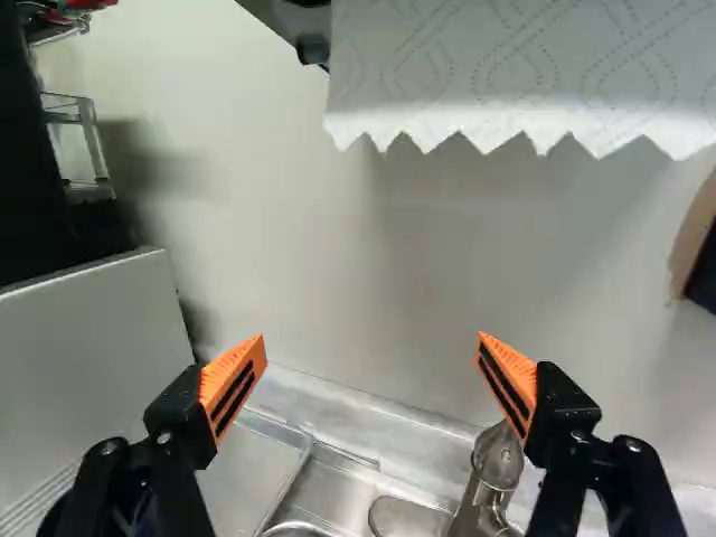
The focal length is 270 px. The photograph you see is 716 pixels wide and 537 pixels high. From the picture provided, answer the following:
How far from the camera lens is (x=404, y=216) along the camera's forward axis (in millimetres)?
322

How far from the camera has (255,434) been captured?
1.536ft

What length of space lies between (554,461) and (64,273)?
0.465 m

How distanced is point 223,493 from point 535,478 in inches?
17.41

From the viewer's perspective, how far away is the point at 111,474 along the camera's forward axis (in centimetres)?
9.1

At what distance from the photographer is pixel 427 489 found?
1.301 feet

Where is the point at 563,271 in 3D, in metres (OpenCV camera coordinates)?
(0.210, -0.010, 0.285)

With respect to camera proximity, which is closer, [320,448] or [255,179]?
[255,179]

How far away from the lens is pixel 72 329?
0.987 feet

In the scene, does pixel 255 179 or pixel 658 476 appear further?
pixel 255 179

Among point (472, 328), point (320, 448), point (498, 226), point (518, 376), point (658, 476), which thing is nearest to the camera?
point (658, 476)

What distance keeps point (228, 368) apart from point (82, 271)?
12.34 inches

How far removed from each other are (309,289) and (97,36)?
50.4cm

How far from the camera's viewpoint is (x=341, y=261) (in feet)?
1.230

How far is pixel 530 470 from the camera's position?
0.356m

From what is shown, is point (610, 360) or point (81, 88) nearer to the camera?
point (610, 360)

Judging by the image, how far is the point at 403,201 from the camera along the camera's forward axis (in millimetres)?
317

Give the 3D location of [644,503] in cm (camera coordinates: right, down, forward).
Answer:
(8.7, 7.1, 7.9)

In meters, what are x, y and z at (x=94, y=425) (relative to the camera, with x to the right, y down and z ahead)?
(-0.353, 0.188, 0.334)

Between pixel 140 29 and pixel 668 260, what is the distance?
0.700 m

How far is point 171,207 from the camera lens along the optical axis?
0.449 m

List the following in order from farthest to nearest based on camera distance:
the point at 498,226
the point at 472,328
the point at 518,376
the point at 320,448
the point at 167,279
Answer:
the point at 320,448
the point at 167,279
the point at 472,328
the point at 498,226
the point at 518,376

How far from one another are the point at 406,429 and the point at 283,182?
1.321 ft
